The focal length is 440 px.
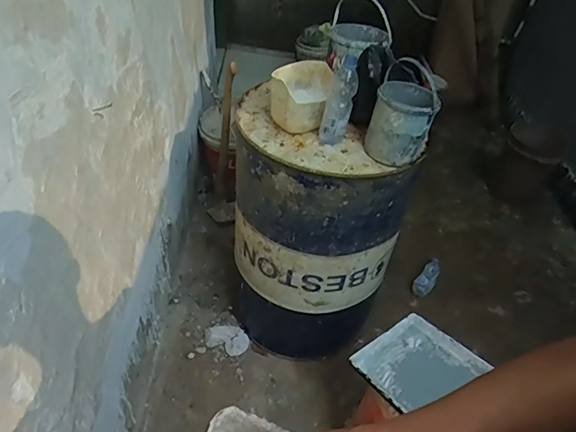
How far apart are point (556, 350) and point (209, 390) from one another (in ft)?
4.78

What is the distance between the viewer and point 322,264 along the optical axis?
1.35 metres

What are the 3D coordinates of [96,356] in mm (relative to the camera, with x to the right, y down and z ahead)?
(-441, 323, 1003)

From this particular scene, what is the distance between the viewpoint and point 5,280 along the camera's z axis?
636 millimetres

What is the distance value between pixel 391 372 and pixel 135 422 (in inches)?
32.11

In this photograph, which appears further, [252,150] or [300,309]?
[300,309]

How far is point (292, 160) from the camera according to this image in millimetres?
1144

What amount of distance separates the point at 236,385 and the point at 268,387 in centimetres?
12.2

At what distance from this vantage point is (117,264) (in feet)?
3.73

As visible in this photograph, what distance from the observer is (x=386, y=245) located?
1.41m

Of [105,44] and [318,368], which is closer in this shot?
[105,44]

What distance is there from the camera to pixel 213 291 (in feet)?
6.54

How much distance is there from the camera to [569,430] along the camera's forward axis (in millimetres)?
361

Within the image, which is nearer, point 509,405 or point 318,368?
point 509,405

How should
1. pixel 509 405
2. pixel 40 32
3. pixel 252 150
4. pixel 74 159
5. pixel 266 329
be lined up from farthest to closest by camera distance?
1. pixel 266 329
2. pixel 252 150
3. pixel 74 159
4. pixel 40 32
5. pixel 509 405

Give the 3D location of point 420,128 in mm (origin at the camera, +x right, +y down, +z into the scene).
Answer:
(334, -221, 1100)

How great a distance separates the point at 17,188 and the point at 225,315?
1.32 meters

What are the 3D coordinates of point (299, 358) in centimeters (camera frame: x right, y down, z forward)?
(4.5, 57.2, 174.4)

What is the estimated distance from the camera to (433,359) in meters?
1.24

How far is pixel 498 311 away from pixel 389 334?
3.623ft

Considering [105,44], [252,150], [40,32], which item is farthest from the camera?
[252,150]

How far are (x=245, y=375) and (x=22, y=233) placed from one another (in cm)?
120.5

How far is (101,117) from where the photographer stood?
0.98m
